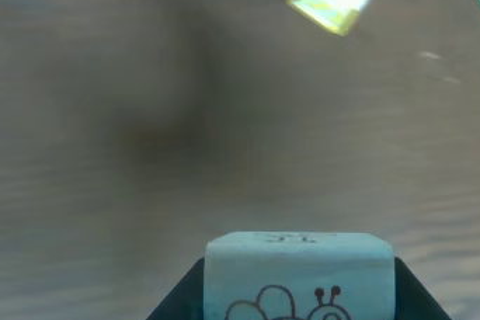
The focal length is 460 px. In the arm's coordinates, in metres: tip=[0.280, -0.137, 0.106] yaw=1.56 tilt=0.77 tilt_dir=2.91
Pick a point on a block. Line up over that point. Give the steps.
Block: pixel (299, 285)
Spot straight below the gripper: (290, 284)
Offset right in the picture ≈ -0.003 m
Offset up in the picture ≈ 0.001 m
Picture right, in the arm's axes = (cos(yaw), sin(yaw)) = (cos(1.56), sin(1.56)) = (0.011, 1.000)
Picture up, in the arm's axes = (-sin(yaw), cos(yaw)) = (-1.000, 0.011)
Move = offset right × picture right + offset up × picture up = -0.003 × (0.011, 1.000) + 0.001 × (-1.000, 0.011) = (-0.001, -0.003) m
Goal = tip + move = (0.280, -0.137) + (-0.001, -0.003) = (0.279, -0.140) m
Distance to move = √((-0.001)² + (-0.003)²) = 0.003 m
Already lined up (within 0.02 m)? 0.003 < 0.02, so yes
